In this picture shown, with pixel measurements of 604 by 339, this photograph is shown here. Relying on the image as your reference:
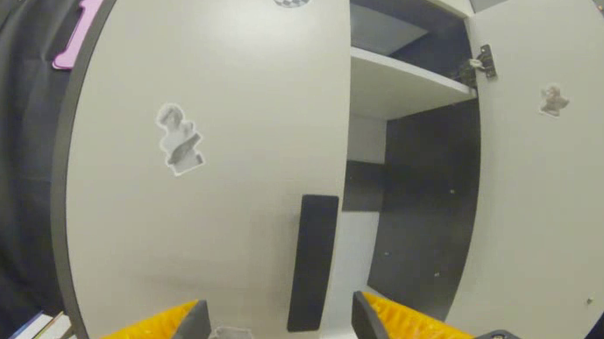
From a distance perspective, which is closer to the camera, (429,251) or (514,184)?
(514,184)

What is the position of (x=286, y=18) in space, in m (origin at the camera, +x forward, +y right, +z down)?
(0.233, -0.012, -0.164)

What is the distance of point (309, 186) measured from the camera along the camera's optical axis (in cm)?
24.0

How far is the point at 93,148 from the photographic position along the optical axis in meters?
0.178

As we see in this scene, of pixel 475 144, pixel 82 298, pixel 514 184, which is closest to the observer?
pixel 82 298

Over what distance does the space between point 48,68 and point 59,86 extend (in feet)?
0.300

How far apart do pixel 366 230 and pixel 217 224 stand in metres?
0.455

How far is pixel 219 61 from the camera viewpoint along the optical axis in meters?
0.213

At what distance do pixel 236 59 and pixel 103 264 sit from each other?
23.1 cm

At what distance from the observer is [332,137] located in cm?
24.8

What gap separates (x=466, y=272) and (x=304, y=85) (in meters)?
0.391

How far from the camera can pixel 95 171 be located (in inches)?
7.05

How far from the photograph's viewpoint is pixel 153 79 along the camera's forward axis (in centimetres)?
19.4

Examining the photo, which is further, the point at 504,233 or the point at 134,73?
the point at 504,233

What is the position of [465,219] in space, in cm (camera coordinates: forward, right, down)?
(38.2, 25.8, 9.0)

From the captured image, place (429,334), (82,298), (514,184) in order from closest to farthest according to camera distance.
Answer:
(429,334), (82,298), (514,184)

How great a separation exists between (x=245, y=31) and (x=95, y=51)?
139 mm

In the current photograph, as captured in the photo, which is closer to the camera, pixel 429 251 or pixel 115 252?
pixel 115 252

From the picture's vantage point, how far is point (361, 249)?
1.970ft

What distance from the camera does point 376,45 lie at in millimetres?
518

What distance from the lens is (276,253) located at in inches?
9.08

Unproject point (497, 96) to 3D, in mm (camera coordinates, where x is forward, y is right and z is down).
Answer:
(322, 287, -115)

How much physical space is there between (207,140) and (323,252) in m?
0.136
